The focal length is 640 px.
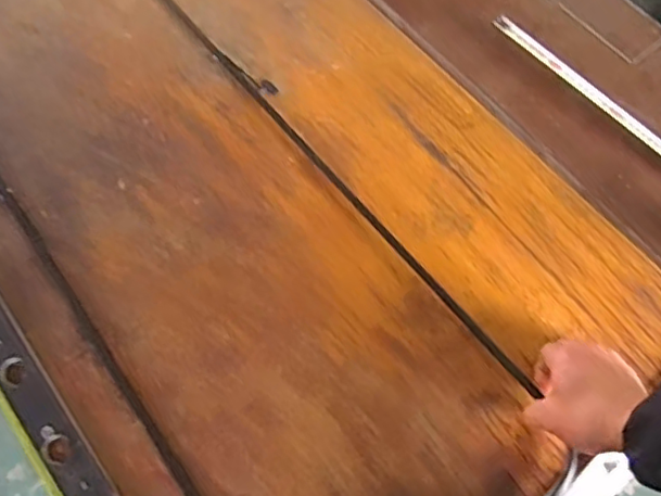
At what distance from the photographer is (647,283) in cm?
68.8

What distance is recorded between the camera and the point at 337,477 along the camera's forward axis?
65.3 cm

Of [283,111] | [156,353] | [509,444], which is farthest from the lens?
[283,111]

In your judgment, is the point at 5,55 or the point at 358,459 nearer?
the point at 358,459

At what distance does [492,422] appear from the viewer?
66.0cm

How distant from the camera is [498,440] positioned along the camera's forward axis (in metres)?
0.654

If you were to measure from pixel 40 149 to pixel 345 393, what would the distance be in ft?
1.621

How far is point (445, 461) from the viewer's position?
2.135ft

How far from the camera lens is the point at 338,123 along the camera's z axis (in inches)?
31.91

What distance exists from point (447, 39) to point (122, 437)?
2.029 ft

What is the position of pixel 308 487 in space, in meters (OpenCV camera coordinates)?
(-0.019, 0.236, 0.649)

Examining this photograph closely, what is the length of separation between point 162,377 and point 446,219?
361mm

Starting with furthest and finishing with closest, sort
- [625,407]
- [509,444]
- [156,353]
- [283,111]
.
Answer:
[283,111], [156,353], [509,444], [625,407]

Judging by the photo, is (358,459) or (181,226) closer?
(358,459)

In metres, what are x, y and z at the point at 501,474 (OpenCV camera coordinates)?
(0.174, 0.228, 0.642)

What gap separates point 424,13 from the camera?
2.795 ft

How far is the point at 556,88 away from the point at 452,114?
0.135 metres

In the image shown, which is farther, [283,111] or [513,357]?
[283,111]

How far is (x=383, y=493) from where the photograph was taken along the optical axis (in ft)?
2.110

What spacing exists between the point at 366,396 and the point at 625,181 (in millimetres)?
400

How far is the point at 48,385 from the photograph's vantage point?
28.25 inches

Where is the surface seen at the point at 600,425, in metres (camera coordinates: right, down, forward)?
(0.240, 0.157, 0.554)

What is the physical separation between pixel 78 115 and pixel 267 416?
46.7 centimetres
